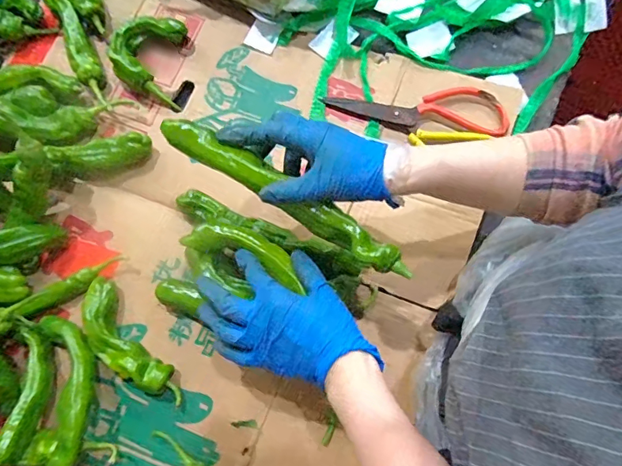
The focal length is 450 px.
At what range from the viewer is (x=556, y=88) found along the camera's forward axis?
1.837ft

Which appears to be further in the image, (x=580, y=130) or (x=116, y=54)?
(x=116, y=54)

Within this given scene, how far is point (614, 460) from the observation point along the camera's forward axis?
0.704 feet

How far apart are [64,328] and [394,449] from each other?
0.37 m

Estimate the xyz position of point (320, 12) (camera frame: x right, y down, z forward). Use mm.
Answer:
(12, -288, 591)

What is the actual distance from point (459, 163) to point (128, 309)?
0.40 metres

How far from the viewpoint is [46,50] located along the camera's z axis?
64.5 centimetres

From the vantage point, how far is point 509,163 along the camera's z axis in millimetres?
386

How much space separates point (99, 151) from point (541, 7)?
1.908 feet

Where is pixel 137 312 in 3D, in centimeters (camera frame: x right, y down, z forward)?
(-20.2, 9.3, 52.7)

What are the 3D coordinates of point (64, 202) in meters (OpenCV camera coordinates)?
(-0.310, -0.038, 0.567)

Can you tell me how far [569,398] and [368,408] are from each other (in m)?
0.16

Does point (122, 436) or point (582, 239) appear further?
point (122, 436)

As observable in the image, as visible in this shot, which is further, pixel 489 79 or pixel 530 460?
pixel 489 79

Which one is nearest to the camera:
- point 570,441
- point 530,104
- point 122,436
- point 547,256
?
point 570,441

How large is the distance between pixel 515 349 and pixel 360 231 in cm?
15.6

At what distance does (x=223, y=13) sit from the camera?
0.62m

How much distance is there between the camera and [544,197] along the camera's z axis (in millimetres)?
394

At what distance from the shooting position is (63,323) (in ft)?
1.63

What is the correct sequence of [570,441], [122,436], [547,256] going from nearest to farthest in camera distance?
[570,441] → [547,256] → [122,436]

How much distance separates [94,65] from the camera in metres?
0.58

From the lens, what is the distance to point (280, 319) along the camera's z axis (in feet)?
1.30

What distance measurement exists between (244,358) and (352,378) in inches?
4.22
